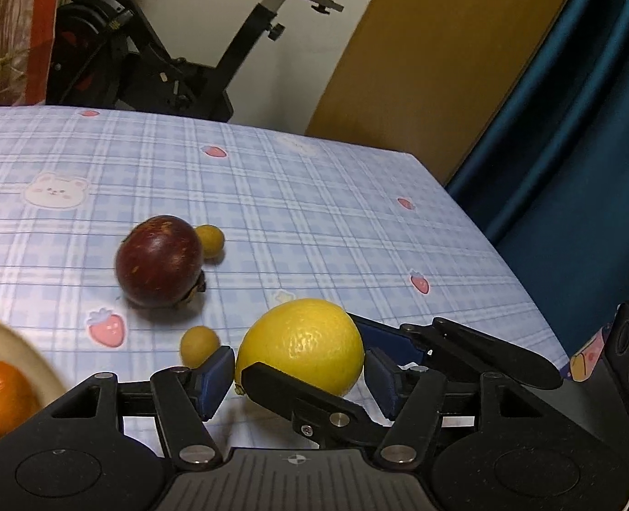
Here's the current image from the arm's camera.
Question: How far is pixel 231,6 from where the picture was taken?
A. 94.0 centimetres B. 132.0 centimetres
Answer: A

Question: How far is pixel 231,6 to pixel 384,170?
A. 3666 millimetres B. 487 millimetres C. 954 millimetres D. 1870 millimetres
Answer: C

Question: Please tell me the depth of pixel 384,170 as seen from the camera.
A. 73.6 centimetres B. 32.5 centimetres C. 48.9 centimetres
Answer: C

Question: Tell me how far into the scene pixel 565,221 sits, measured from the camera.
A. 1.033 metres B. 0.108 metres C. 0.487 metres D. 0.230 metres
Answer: C

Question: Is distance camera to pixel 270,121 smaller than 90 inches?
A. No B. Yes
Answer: B

